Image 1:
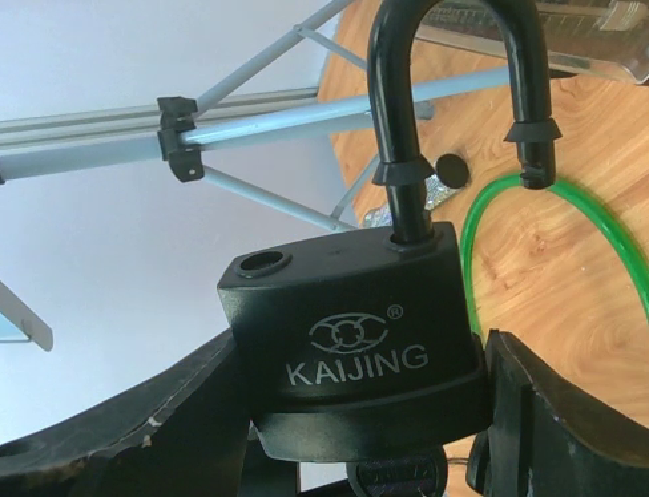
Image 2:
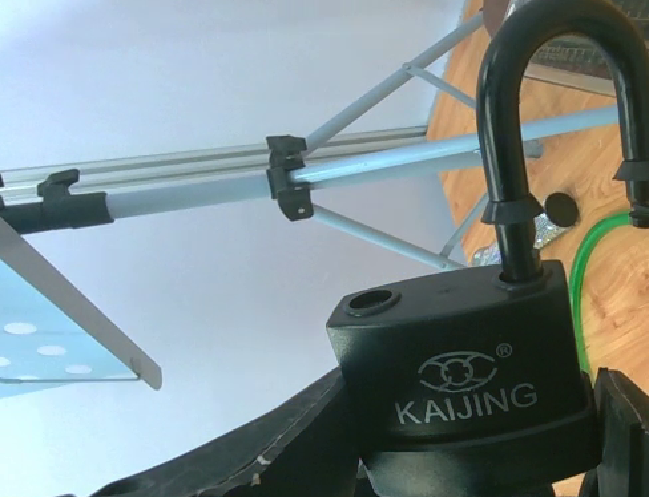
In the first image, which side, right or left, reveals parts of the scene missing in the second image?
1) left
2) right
2)
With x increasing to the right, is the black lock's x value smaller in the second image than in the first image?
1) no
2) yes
1)
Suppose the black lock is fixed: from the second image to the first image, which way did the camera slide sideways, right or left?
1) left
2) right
2)
